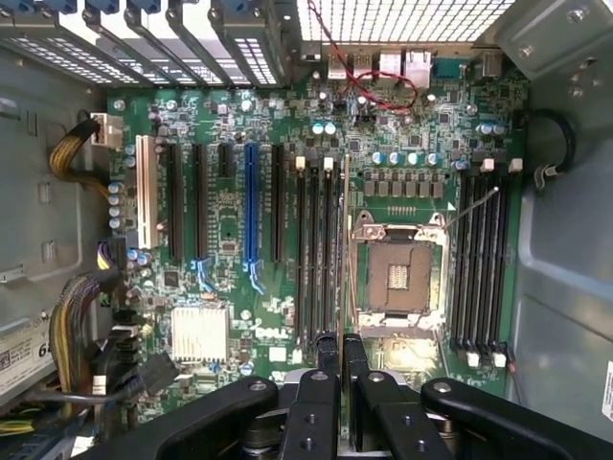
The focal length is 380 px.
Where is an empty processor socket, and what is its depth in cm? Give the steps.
Position in the image: (396, 278)
Opposite edges: (400, 244), (400, 312)
Span in pixels = 312 − 244 = 68 px
Physical span ≈ 5.4 cm
Depth = focal length × physical span ÷ span in pixels = 380 × 5.4 ÷ 68 = 30.2 cm
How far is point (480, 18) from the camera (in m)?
0.208
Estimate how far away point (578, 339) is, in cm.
22.0
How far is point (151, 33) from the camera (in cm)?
19.1
